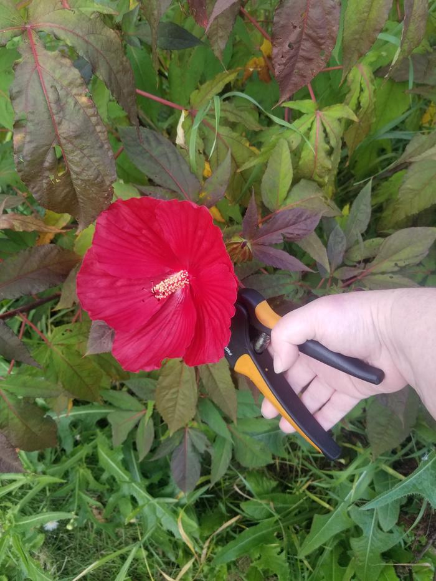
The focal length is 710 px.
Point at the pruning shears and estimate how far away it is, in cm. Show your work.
Position in the image: (276, 384)
Edge pixels: (235, 303), (340, 454)
Size in the image = sqrt((340 - 235)^2 + (454 - 303)^2) = 184 px
Real size: about 16.4 cm
Distance from the camera = focal length * real size / size in the image = 710 * 16.4 / 184 = 63.3 cm
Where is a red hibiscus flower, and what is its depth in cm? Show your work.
Position in the image: (159, 282)
Edge pixels: (128, 200), (190, 364)
Size in the image = sqrt((190 - 128)^2 + (364 - 200)^2) = 175 px
Real size: about 15.0 cm
Distance from the camera = focal length * real size / size in the image = 710 * 15.0 / 175 = 60.9 cm
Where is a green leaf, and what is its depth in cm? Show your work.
Position in the image: (61, 130)
Edge pixels: (32, 37), (86, 225)
Size in the image = sqrt((86 - 32)^2 + (225 - 37)^2) = 196 px
Real size: about 14.6 cm
Distance from the camera = focal length * real size / size in the image = 710 * 14.6 / 196 = 52.9 cm
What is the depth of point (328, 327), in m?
0.629
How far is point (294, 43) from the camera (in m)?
0.522
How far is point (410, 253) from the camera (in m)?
0.669
